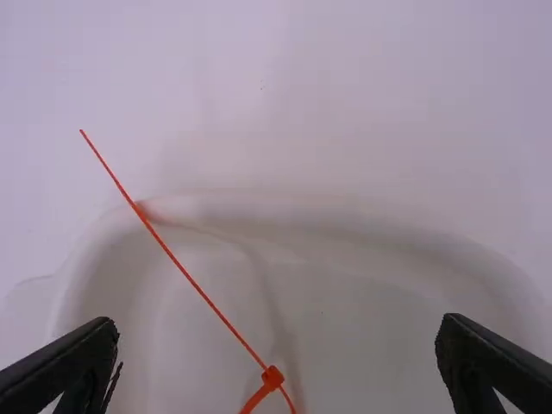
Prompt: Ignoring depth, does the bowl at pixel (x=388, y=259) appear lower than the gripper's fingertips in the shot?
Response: no

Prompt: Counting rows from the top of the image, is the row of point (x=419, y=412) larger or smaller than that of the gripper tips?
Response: larger

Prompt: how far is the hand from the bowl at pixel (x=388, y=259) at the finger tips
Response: 78 millimetres

